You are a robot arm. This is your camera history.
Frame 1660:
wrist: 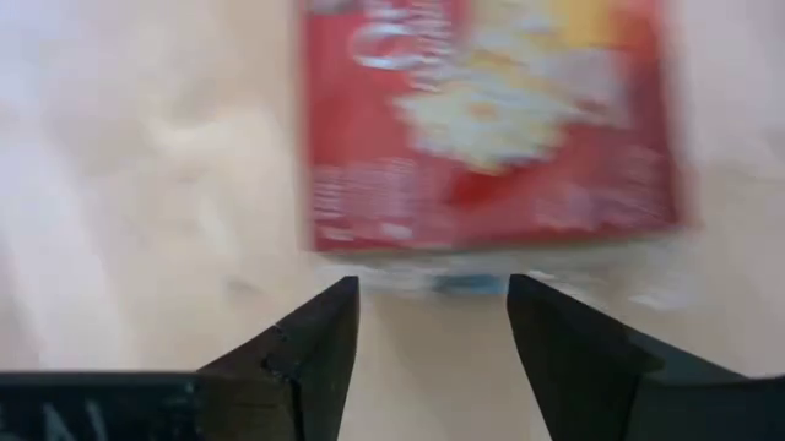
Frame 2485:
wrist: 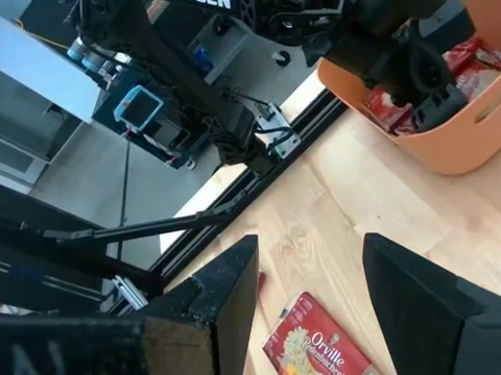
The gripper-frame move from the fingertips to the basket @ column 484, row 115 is 7.8 inches right, 0.3 inches up and 9.7 inches forward.
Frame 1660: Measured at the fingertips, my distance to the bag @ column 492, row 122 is 1.9 inches.
